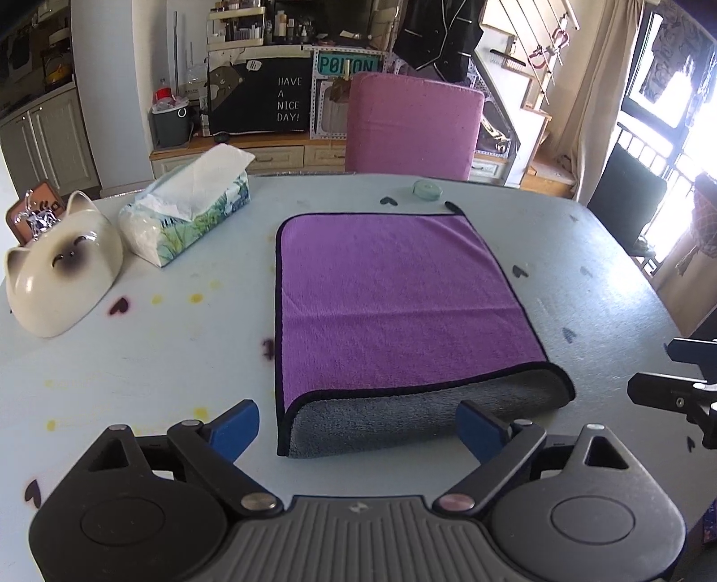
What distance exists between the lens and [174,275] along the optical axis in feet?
1.161

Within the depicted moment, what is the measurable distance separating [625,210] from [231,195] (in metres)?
1.741

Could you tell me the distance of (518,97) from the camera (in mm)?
1591

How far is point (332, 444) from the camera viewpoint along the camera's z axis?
247mm

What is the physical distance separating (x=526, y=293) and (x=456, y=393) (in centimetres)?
20.7

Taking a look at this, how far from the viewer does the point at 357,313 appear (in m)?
0.345

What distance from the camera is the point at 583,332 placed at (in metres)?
0.375

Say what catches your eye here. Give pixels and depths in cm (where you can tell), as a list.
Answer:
- cat-shaped bowl [58, 273]
- tissue box [188, 215]: 34.8 cm
- pink chair [412, 125]: 153.5 cm
- small green disc [427, 190]: 50.7 cm

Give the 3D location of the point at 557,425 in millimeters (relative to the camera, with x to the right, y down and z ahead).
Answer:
(208, 103, 290)

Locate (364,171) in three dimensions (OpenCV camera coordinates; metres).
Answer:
(0.043, -0.846, 1.683)

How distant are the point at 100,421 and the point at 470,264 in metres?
0.463

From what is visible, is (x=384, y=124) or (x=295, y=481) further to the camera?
(x=384, y=124)

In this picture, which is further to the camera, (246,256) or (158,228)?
(246,256)

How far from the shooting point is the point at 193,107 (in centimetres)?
159.9

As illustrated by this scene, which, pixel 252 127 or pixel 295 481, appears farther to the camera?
pixel 252 127

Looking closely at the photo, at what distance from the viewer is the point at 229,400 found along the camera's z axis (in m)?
0.274

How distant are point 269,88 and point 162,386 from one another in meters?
1.898

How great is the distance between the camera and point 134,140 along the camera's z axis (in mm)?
1458
